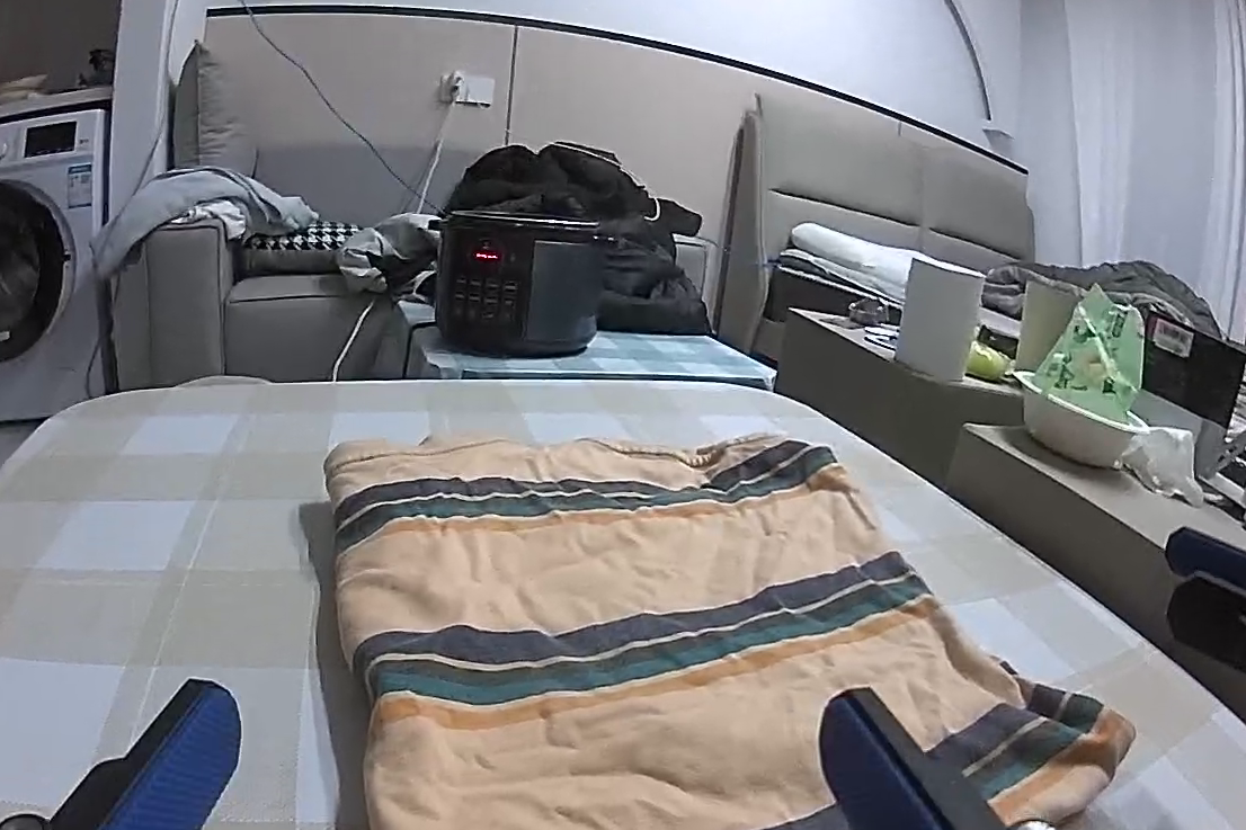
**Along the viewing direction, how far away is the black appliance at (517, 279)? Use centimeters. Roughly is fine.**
Roughly 117 centimeters.

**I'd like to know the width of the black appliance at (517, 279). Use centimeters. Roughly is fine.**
Roughly 31 centimeters.

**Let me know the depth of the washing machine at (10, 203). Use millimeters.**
Roughly 1545 millimeters.

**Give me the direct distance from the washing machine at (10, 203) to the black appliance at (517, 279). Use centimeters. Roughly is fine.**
Roughly 169 centimeters.

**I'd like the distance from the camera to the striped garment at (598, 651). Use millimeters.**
Roughly 253 millimeters.

